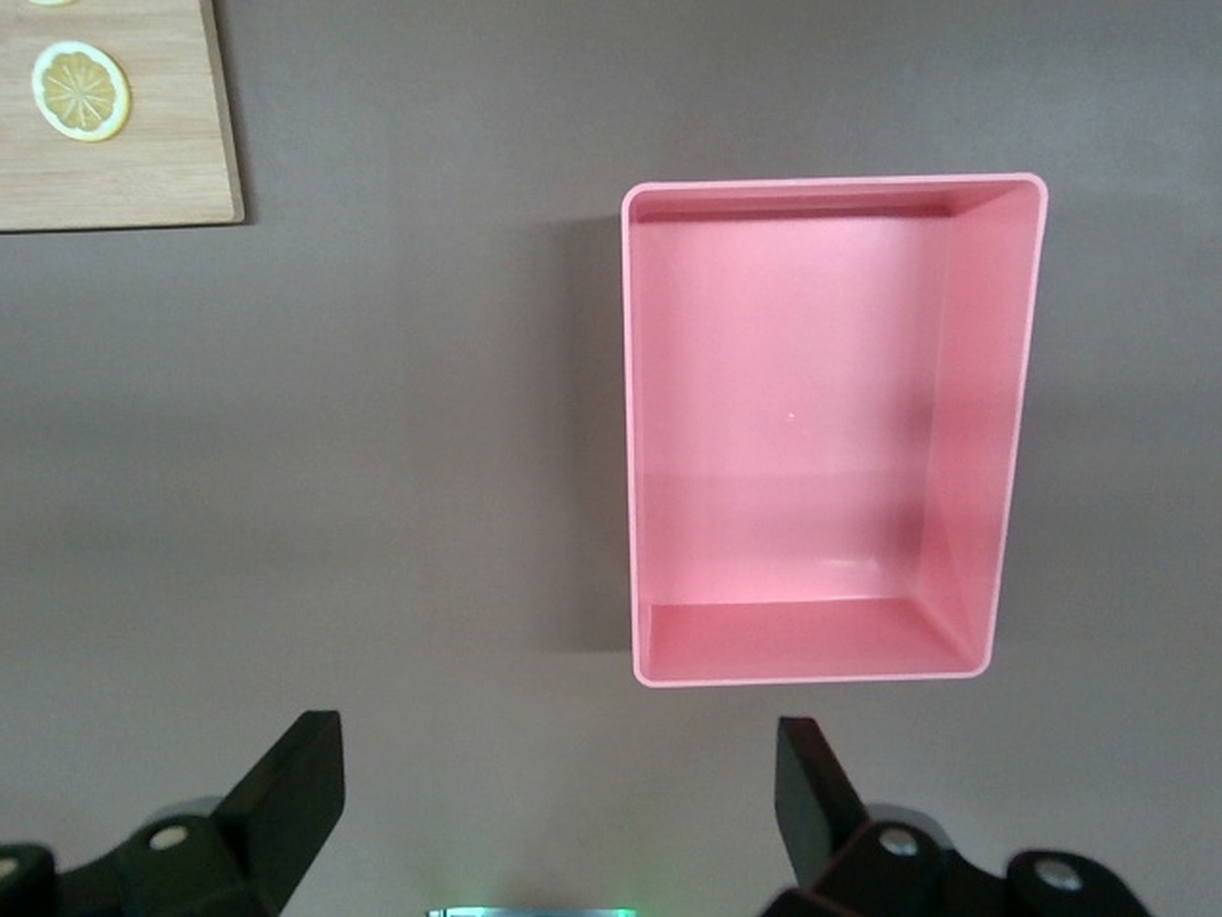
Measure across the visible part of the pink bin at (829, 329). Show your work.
Real span ≈ 25.5 cm
Opposite edges: (629, 434), (1017, 426)
Span in the image = √((1017 - 629)² + (434 - 426)²) = 388 px
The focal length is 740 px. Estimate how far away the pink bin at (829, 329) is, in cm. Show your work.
Depth = focal length · real span / span in the image = 740 · 25.5 / 388 = 48.6 cm
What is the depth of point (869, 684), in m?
0.610
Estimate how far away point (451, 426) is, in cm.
55.2
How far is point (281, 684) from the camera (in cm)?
61.3
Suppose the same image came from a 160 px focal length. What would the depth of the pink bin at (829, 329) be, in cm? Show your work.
Depth = focal length · real span / span in the image = 160 · 25.5 / 388 = 10.5 cm
